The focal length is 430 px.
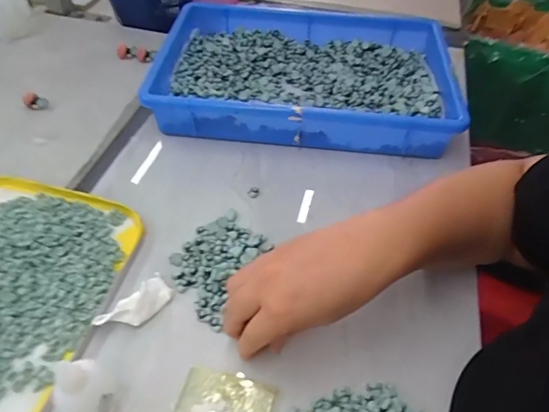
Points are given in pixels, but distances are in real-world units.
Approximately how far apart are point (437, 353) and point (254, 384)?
15.1cm

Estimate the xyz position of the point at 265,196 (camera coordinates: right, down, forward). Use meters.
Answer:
(-0.010, -0.010, 0.467)

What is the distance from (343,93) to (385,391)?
36.6 centimetres

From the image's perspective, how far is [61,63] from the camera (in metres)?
0.63

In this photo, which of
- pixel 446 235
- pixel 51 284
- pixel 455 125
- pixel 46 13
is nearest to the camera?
pixel 446 235

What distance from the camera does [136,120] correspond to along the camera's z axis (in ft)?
1.79

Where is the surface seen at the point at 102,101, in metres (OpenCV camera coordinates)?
(-0.228, -0.139, 0.575)

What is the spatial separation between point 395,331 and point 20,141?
1.522 ft

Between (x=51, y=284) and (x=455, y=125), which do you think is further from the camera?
(x=455, y=125)

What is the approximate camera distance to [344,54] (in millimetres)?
622

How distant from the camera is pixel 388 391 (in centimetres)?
33.5

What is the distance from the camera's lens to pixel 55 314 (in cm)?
37.0

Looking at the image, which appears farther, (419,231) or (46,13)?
(46,13)

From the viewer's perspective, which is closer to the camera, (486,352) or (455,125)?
(486,352)

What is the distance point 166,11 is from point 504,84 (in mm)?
662

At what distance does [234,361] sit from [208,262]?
9.4cm

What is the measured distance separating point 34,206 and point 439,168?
1.456ft

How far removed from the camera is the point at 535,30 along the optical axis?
43.37 inches

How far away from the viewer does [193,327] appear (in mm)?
371

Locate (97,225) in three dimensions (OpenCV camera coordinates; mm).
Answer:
(-173, 18, 427)

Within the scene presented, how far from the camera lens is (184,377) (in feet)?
1.12

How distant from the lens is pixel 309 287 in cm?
29.5

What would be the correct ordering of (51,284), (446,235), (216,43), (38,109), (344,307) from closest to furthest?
(344,307) < (446,235) < (51,284) < (38,109) < (216,43)
